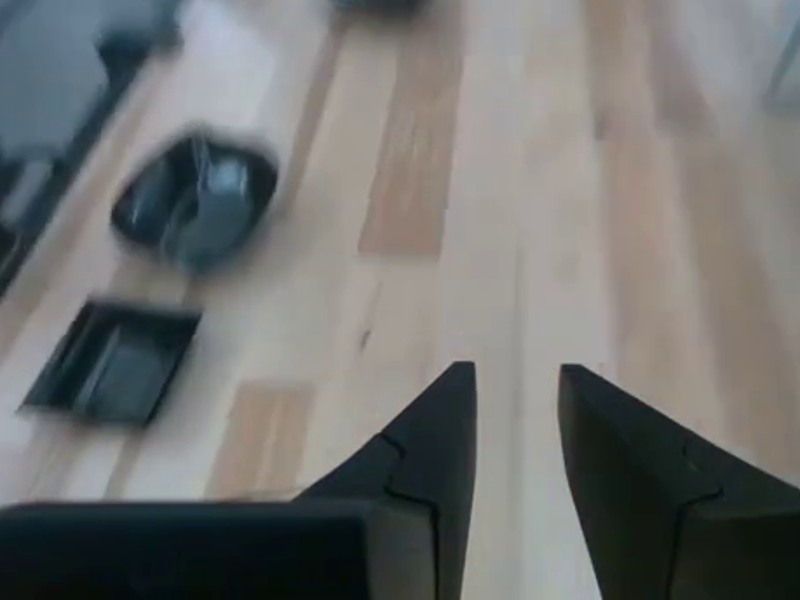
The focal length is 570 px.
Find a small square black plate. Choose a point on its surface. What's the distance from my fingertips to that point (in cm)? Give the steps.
Where the fingertips would meet: at (519, 386), depth ≈ 10.9 cm
Small square black plate: at (112, 365), depth ≈ 26.9 cm
Forward = object depth - fingertip depth = 26.9 - 10.9 = 16.0 cm
Right of the fingertips ≈ -17.8 cm
Down from the fingertips ≈ 1.7 cm
Distance = √(forward² + right² + down²) = √(16.0² + (-17.8)² + 1.7²) = 24.0 cm
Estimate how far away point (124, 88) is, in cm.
40.8
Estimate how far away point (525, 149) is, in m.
0.357
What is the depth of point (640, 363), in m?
0.270
